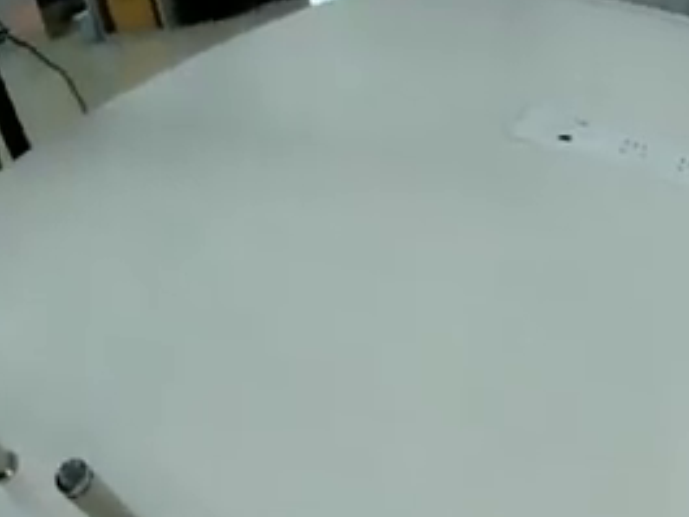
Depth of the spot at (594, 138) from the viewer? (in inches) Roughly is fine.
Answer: 15 in
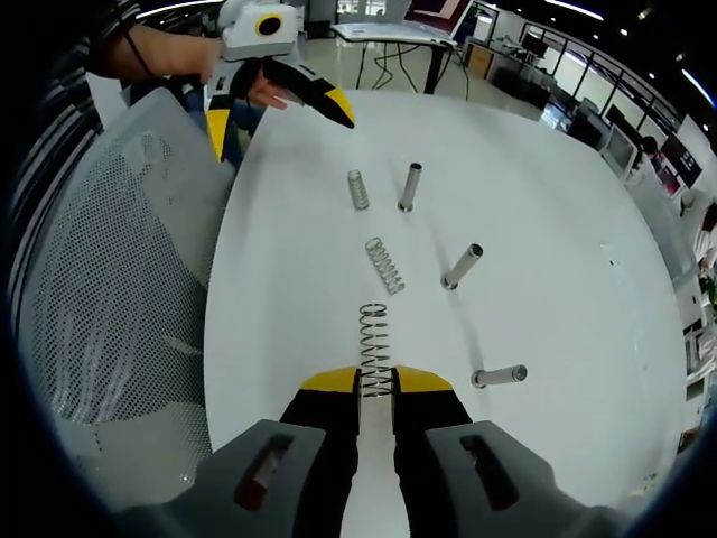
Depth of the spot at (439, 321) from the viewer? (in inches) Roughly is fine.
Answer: 8 in
